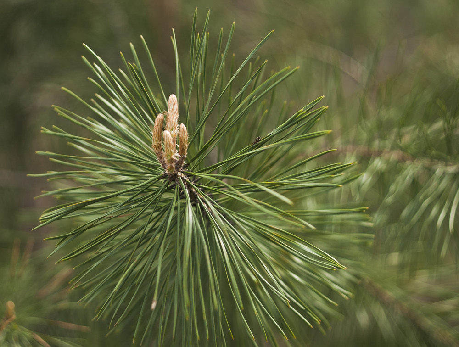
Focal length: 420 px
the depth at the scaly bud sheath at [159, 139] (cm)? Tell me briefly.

It's roughly 16.5 centimeters from the lens.

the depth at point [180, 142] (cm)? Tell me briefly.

It's roughly 16.3 centimeters from the lens.

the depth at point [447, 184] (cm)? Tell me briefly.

It's roughly 22.7 centimeters from the lens.

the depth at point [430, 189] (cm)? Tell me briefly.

It's roughly 22.6 centimeters from the lens.

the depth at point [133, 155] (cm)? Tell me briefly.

It's roughly 17.3 centimeters from the lens.

